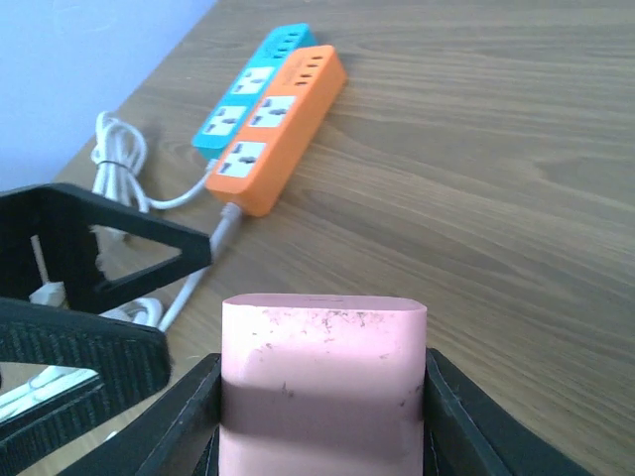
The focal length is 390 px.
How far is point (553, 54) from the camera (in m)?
0.263
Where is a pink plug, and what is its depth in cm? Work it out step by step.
Position in the image: (322, 372)
Edge pixels: (222, 384), (422, 388)
Apparent span = √((422 - 222)² + (388 - 384)²) = 200 px
True span ≈ 3.9 cm
Depth = focal length × true span / apparent span = 390 × 3.9 / 200 = 7.6 cm
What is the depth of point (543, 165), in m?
0.224
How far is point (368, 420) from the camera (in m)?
0.071
